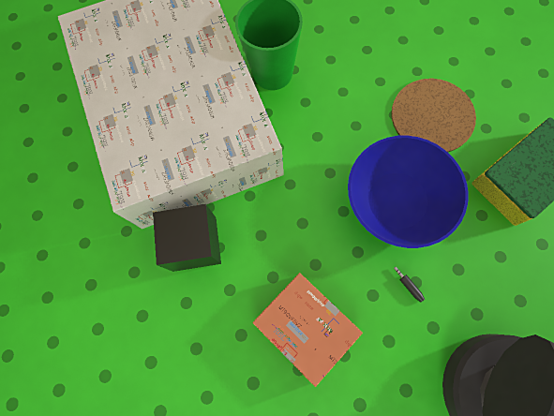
- distance camera the box at (169, 101)
- About 41.6 centimeters
- is the plug at (411, 286) closer than 80 centimeters to the camera
- Yes
- What's the camera's distance to the sponge at (531, 172)?
- About 41.9 centimeters
- How far is the spot at pixel (281, 322) from where the picture was taken?
- About 39.5 centimeters
- Checking: how far is the spot at pixel (366, 285) from my camera right now?
- About 43.0 centimeters
- Estimate how far from the lens the spot at pixel (372, 315) is.
- About 42.1 centimeters
